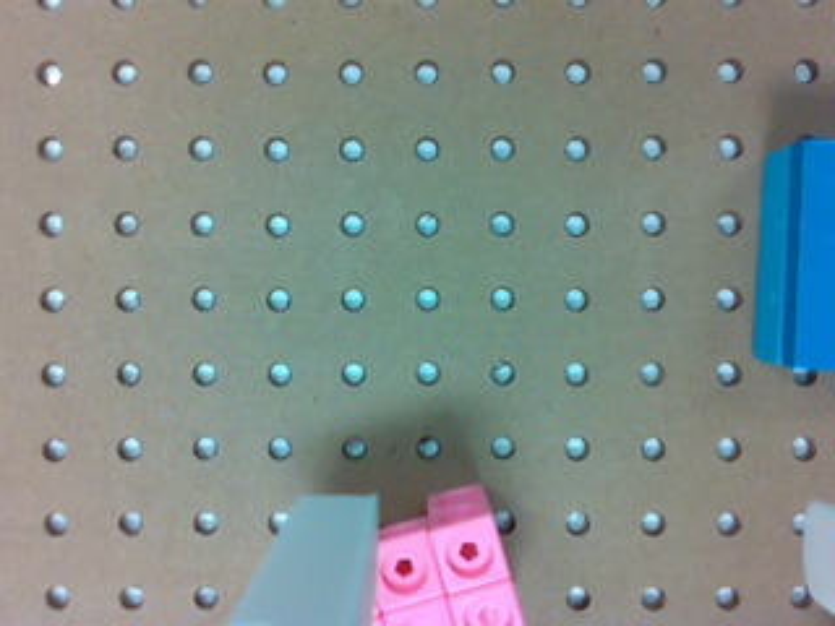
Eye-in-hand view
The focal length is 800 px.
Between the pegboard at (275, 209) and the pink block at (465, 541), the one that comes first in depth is the pink block.
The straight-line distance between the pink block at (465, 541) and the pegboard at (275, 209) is 12.4 cm.
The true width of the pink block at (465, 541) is 1.9 cm.
